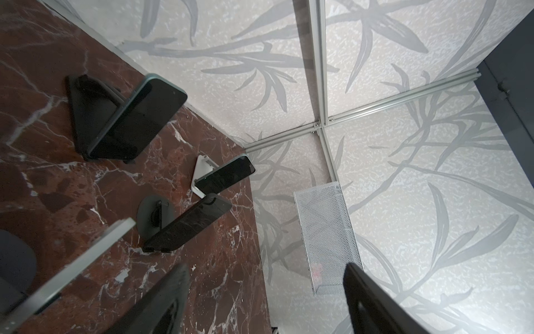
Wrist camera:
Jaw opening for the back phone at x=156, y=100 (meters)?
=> 0.070 meters
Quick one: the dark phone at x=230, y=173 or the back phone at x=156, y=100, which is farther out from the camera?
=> The dark phone
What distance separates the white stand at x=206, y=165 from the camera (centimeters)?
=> 54.2 centimeters
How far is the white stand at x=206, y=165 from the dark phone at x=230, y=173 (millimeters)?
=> 111 millimeters
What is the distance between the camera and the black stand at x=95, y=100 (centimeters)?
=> 29.6 centimeters
